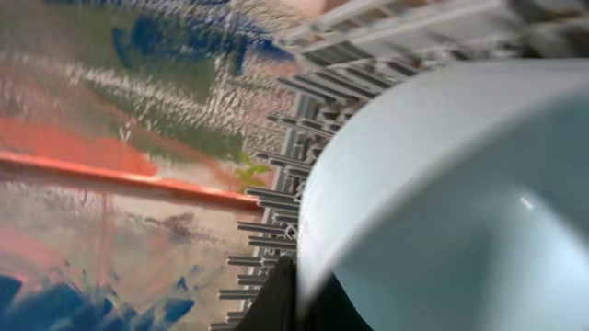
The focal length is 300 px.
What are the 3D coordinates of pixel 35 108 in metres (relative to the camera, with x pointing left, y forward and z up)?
(0.361, 0.409, 0.079)

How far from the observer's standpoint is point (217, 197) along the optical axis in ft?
1.805

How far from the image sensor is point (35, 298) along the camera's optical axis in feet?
1.506

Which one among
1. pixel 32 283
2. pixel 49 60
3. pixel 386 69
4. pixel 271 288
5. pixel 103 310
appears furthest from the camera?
pixel 103 310

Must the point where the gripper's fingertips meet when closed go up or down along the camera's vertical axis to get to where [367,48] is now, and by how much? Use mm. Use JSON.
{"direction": "up", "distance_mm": 163}

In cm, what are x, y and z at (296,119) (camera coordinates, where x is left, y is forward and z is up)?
(-0.1, 45.4, 7.1)

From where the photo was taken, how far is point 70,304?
1.580ft

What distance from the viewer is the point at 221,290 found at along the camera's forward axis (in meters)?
0.591

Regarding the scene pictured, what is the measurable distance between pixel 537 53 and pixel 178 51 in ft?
1.481

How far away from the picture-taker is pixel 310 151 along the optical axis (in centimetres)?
42.1

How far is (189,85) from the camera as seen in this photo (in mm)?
485

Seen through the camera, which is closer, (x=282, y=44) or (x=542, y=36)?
(x=542, y=36)

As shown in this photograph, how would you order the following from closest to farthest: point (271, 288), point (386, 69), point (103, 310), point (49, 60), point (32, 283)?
1. point (271, 288)
2. point (386, 69)
3. point (49, 60)
4. point (32, 283)
5. point (103, 310)

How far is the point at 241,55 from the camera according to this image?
0.509 m

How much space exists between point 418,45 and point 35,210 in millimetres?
551

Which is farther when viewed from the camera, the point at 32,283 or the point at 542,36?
the point at 32,283

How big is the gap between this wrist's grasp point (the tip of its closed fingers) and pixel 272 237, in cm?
38.5

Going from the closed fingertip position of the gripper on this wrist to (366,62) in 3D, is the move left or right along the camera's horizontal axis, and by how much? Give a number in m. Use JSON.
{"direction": "right", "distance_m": 0.084}

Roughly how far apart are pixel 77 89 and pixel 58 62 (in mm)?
41

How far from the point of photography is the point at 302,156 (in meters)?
0.436

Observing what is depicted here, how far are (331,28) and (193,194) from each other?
362 millimetres

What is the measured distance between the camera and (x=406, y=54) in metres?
0.300

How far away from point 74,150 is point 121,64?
0.478 feet

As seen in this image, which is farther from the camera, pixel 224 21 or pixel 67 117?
pixel 224 21

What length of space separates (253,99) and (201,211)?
0.222 meters

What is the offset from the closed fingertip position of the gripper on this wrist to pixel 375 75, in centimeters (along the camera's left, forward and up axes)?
(-9.0, 24.3, 13.6)

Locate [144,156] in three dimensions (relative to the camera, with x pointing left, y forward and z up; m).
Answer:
(0.245, 0.482, 0.015)
